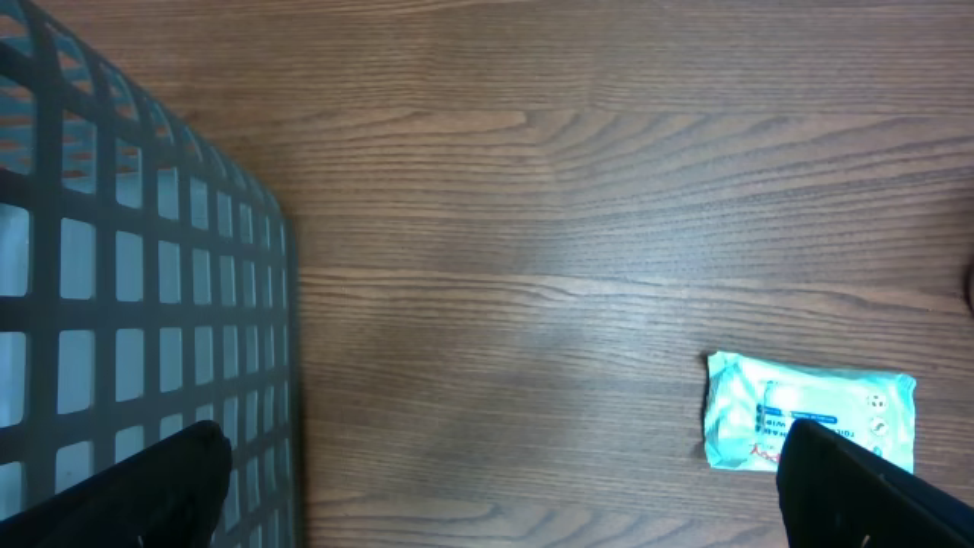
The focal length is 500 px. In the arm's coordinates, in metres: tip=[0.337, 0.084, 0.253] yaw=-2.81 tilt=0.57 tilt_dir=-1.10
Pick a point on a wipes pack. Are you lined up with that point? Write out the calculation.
Wipes pack: pixel (766, 393)
Where the gripper would land: (520, 363)
Gap right in the image: about 0.158 m
Gap up in the image: about -0.014 m
Image right, in the arm's axes = (cos(yaw), sin(yaw)) = (cos(-2.81), sin(-2.81)) = (-0.946, -0.326)
Image up, in the arm's axes = (-sin(yaw), cos(yaw)) = (0.326, -0.946)
Move = gap right * image right + gap up * image up = 0.158 * (-0.946, -0.326) + (-0.014) * (0.326, -0.946) = (-0.154, -0.038) m
Goal = tip + move = (0.337, 0.084) + (-0.154, -0.038) = (0.183, 0.046) m
Length of the move = sqrt((-0.154)^2 + (-0.038)^2) = 0.159 m
Lined up (within 0.02 m)? 0.159 >= 0.02, so no
